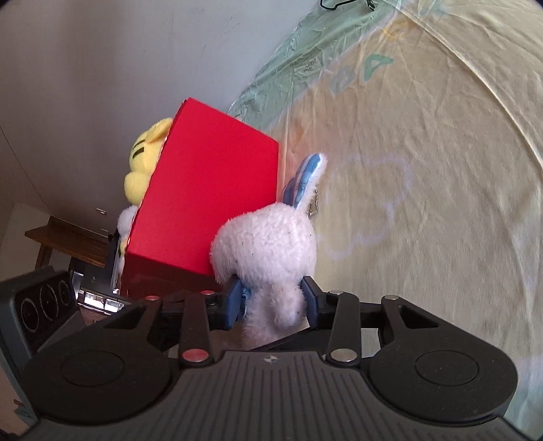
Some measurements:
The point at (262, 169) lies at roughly 27.8 centimetres from the camera.
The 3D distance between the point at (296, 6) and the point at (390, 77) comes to 43.6 centimetres.
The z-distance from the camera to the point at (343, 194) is 18.0 centimetres.
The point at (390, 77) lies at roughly 16.6 centimetres from the camera.
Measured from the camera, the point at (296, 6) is 41.3 centimetres away.
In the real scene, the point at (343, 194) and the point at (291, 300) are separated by 9.4 centimetres, point to point.
